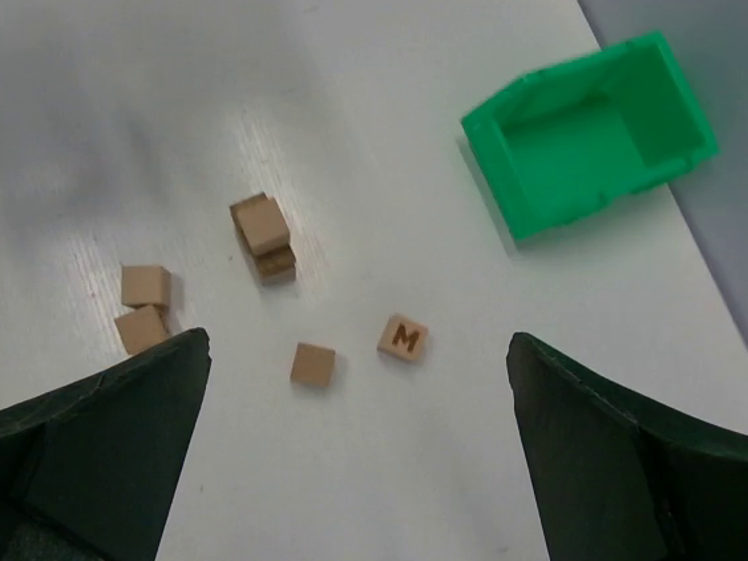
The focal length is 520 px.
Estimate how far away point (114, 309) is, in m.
0.418
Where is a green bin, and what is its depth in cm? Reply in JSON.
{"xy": [587, 130], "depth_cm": 50.1}
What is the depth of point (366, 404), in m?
0.433
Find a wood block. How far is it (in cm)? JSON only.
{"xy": [314, 363], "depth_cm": 40.6}
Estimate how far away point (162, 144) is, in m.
0.445
